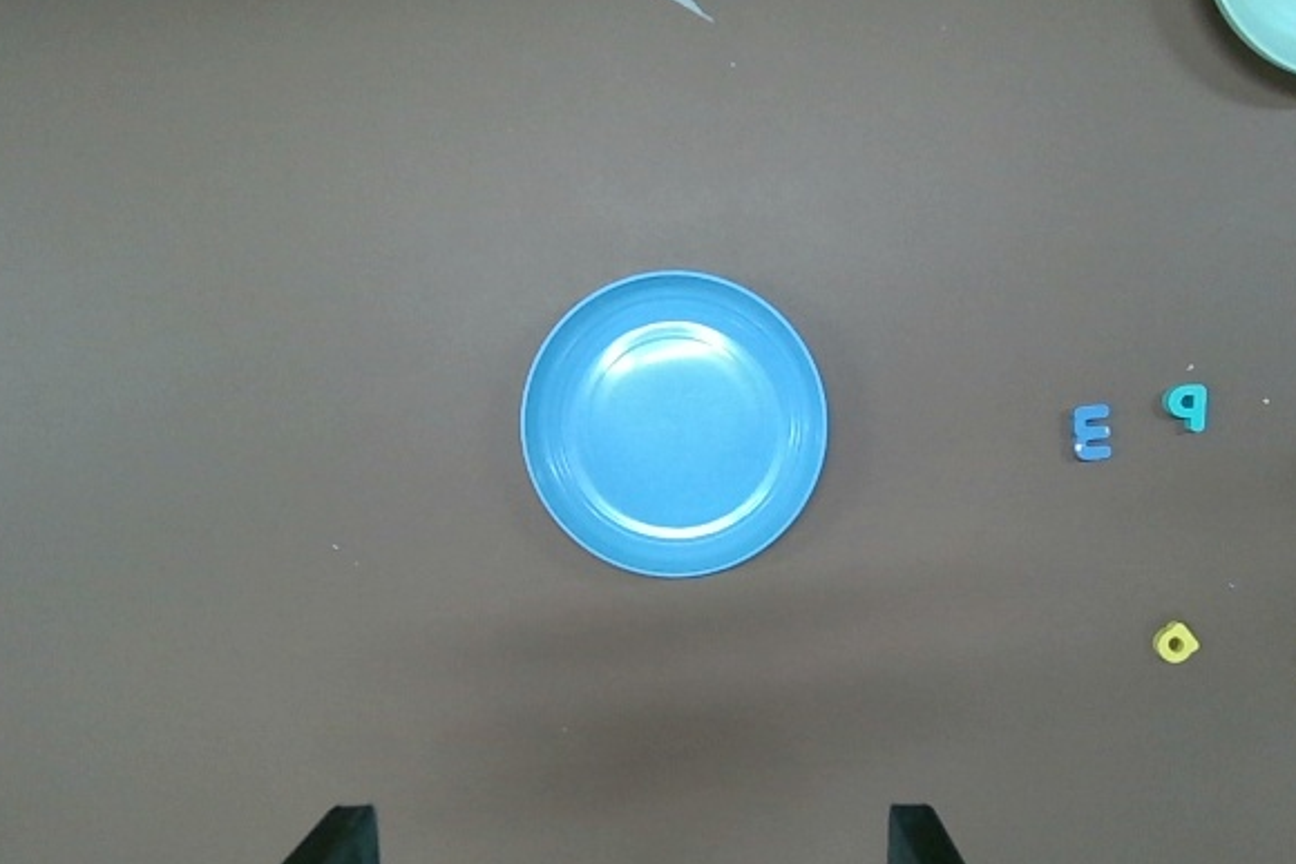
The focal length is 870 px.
Query: Would the blue plate at (675, 409) go between two walls 9 cm apart? Return a boolean.
Result: false
Query: So how far away from us is the blue plate at (675, 409) in this picture, in cm? Tell me briefly.
Result: About 57.5 cm.
